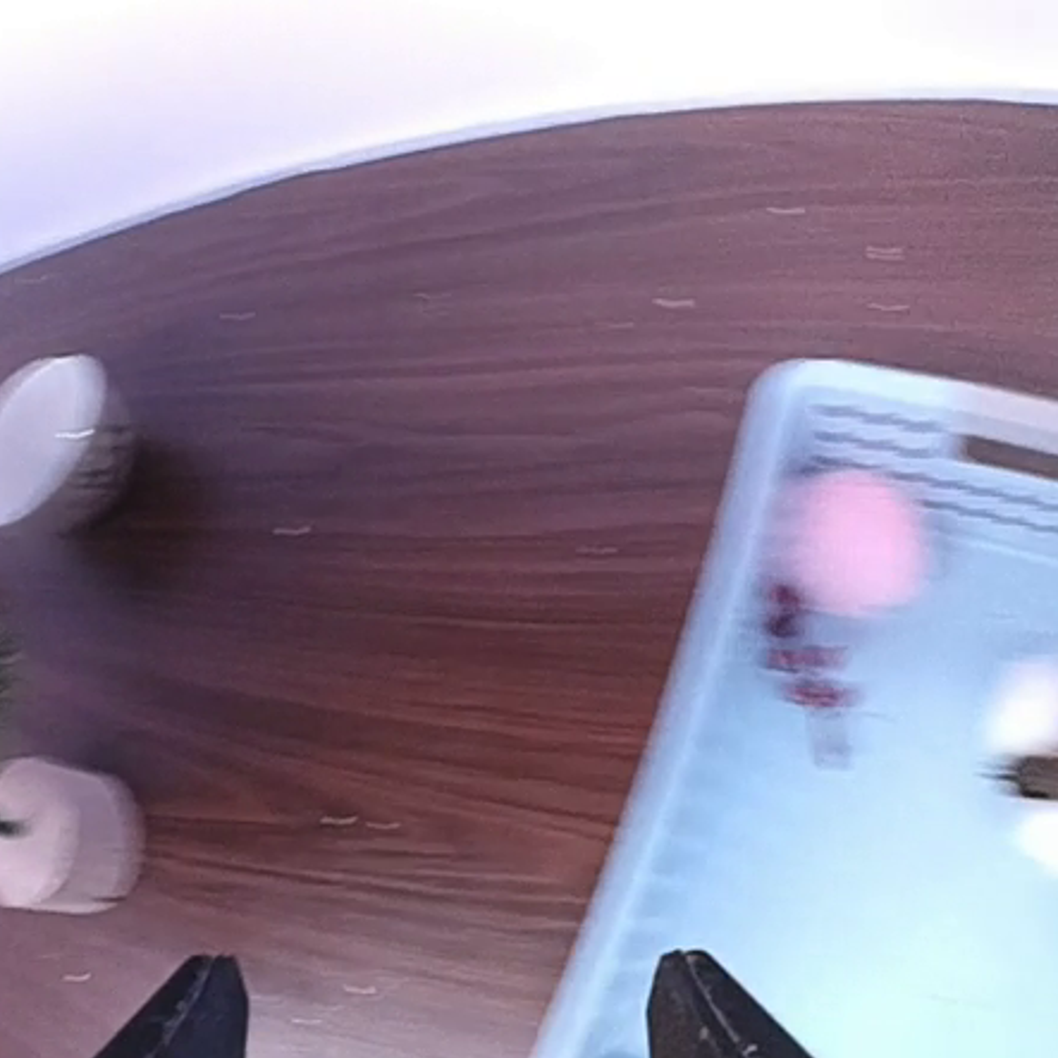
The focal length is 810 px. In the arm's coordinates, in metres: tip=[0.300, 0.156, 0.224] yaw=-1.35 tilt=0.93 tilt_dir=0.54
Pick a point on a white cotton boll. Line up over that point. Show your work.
White cotton boll: pixel (1040, 705)
Going straight down, the gripper lands at: (669, 947)
Error right in the picture ≈ 0.150 m
Error up in the picture ≈ 0.065 m
Picture right, in the arm's axes = (cos(yaw), sin(yaw)) = (cos(-1.35), sin(-1.35)) = (0.219, -0.976)
Picture up, in the arm's axes = (-sin(yaw), cos(yaw)) = (0.976, 0.219)
Move = error right × picture right + error up × picture up = 0.150 × (0.219, -0.976) + 0.065 × (0.976, 0.219) = (0.096, -0.132) m
New position = tip + move = (0.300, 0.156) + (0.096, -0.132) = (0.396, 0.024) m
Distance to move = √(0.096² + (-0.132)²) = 0.163 m
Lined up to begin with (within 0.02 m)? 0.163 ≥ 0.02, so no
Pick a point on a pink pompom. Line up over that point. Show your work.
Pink pompom: pixel (856, 538)
Going straight down, the gripper lands at: (669, 947)
Error right in the picture ≈ 0.086 m
Error up in the picture ≈ 0.129 m
Picture right, in the arm's axes = (cos(yaw), sin(yaw)) = (cos(-1.35), sin(-1.35)) = (0.219, -0.976)
Picture up, in the arm's axes = (-sin(yaw), cos(yaw)) = (0.976, 0.219)
Move = error right × picture right + error up × picture up = 0.086 × (0.219, -0.976) + 0.129 × (0.976, 0.219) = (0.145, -0.056) m
New position = tip + move = (0.300, 0.156) + (0.145, -0.056) = (0.445, 0.100) m
Distance to move = √(0.145² + (-0.056)²) = 0.155 m
Lined up to begin with (within 0.02 m)? 0.155 ≥ 0.02, so no
